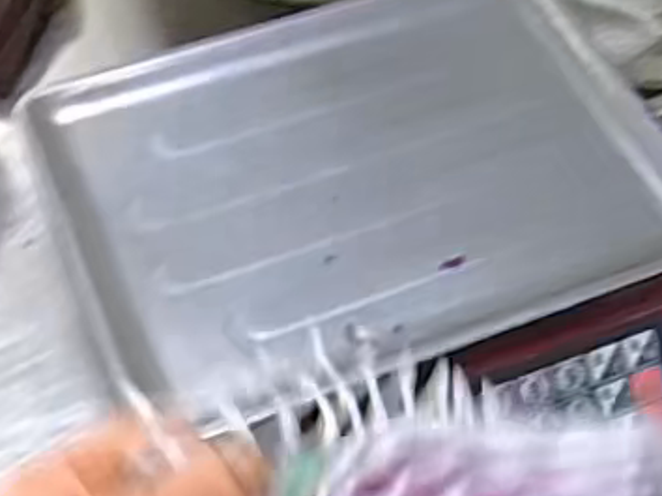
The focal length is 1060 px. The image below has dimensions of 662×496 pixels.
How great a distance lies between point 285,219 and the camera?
575mm

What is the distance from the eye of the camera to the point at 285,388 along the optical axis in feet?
1.68

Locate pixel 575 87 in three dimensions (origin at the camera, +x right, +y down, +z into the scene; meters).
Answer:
(0.141, -0.093, 0.626)

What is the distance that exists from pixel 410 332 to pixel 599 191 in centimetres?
14.0

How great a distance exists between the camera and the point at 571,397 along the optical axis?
22.35 inches

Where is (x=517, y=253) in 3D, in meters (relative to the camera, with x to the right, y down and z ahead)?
(0.097, 0.003, 0.563)

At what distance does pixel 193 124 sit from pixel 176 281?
3.90 inches

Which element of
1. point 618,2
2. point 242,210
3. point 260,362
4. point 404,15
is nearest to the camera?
point 260,362

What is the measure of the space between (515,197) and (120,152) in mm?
218

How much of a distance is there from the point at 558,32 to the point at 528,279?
0.582ft

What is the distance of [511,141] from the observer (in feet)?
2.00

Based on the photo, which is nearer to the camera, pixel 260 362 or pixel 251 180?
pixel 260 362

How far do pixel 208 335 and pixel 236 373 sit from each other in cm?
2.7

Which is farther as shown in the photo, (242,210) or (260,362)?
(242,210)

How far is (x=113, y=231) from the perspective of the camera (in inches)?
22.16

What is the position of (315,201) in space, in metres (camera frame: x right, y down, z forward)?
(-0.009, -0.025, 0.584)

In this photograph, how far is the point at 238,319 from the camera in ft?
1.78

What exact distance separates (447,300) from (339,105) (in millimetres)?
144

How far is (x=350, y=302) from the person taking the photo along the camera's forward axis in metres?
0.55

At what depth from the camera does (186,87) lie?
23.82 inches

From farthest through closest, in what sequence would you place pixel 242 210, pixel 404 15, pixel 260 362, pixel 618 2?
pixel 618 2 → pixel 404 15 → pixel 242 210 → pixel 260 362

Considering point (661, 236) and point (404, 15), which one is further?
point (404, 15)

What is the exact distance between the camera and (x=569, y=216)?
0.58 m
